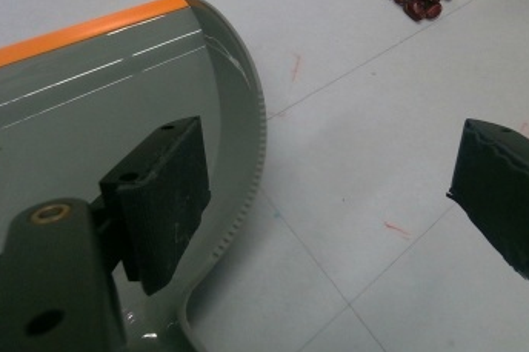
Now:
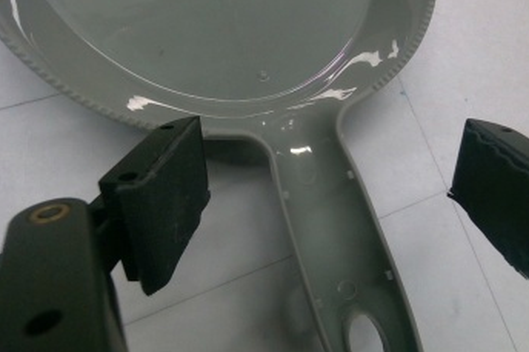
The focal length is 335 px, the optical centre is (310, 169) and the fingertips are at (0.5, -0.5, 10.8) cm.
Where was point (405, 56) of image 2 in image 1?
[253, 179]
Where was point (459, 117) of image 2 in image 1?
[340, 221]
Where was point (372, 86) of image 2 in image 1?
[224, 240]
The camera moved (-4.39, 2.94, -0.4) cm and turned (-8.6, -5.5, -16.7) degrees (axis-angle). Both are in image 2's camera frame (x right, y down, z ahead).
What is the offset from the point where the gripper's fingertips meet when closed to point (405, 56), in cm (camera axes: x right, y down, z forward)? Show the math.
Match in image 1: (253, 179)
Lens distortion: small
Without the rotation = (253, 179) rotated by (8.6, 5.5, 16.7) degrees = (292, 117)
Parallax in x = 292 - 405 = -113 px
Pixels from centre = 292 - 310 = -18 px
Depth = (focal length * move right - pixels from centre * move ahead) / parallax = (335 * (-4.39) - (-18) * (-0.4)) / (-113) = (-1470.65 - 7.2) / (-113) = -1477.85 / (-113) = 13.1 cm
Right of the camera = (x - centre x) * depth / focal length = (405 - 310) * 13.1 / 335 = 3.7 cm
Down from the camera = (y - centre y) * depth / focal length = (56 - 169) * 13.1 / 335 = -4.4 cm
Offset = (right, down, depth) - fingertips = (3.7, -4.4, 13.1) - (0.5, -0.5, 10.8) = (3.2, -3.9, 2.3) cm
If I closed now, would that point be between the fingertips? no
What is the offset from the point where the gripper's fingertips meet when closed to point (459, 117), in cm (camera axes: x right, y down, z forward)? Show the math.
Match in image 1: (340, 221)
Lens distortion: small
Without the rotation = (340, 221) rotated by (8.6, 5.5, 16.7) degrees = (363, 182)
Parallax in x = 363 - 459 = -96 px
Pixels from centre = 363 - 310 = 53 px
Depth = (focal length * move right - pixels from centre * move ahead) / parallax = (335 * (-4.39) - 53 * (-0.4)) / (-96) = (-1470.65 - (-21.2)) / (-96) = -1449.45 / (-96) = 15.1 cm
Right of the camera = (x - centre x) * depth / focal length = (459 - 310) * 15.1 / 335 = 6.7 cm
Down from the camera = (y - centre y) * depth / focal length = (117 - 169) * 15.1 / 335 = -2.3 cm
Offset = (right, down, depth) - fingertips = (6.7, -2.3, 15.1) - (0.5, -0.5, 10.8) = (6.2, -1.8, 4.3) cm
If I closed now, would that point be between the fingertips? no
